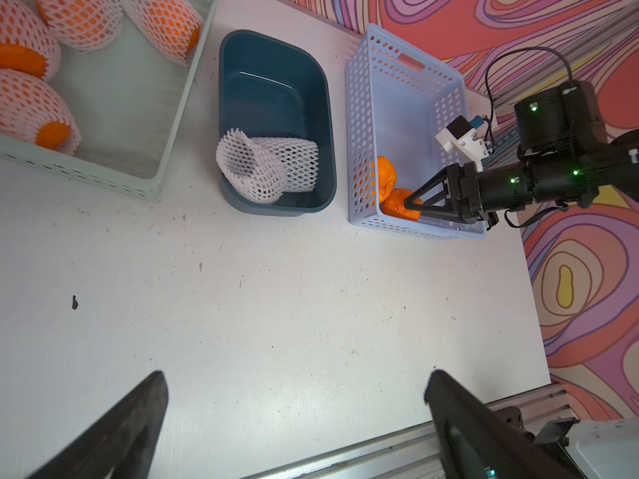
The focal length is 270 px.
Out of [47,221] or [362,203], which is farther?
[362,203]

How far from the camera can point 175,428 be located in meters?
0.288

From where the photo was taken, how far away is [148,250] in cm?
30.6

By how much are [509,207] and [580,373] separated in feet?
1.752

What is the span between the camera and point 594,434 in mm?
392

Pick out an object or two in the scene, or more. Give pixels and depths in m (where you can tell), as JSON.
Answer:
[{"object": "netted oranges", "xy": [7, 108], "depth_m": 0.206}, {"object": "shed nets", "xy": [268, 170]}, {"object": "tub", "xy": [272, 83], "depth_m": 0.435}]

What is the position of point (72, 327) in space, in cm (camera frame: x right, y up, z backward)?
(-25.7, -8.5, -25.8)

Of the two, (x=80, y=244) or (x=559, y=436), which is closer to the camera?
(x=80, y=244)

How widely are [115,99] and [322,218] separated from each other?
318 mm

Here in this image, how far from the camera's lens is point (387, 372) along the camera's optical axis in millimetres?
442

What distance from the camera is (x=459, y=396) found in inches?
3.30

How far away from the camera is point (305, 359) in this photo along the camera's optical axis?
0.378m

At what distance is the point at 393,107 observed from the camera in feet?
1.886

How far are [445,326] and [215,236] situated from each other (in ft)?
1.451

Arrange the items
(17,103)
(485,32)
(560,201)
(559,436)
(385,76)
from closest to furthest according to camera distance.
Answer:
1. (17,103)
2. (560,201)
3. (559,436)
4. (385,76)
5. (485,32)

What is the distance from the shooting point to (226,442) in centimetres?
31.1

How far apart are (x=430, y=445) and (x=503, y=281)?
377 millimetres

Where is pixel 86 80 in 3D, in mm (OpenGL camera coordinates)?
(-287, 184, -303)
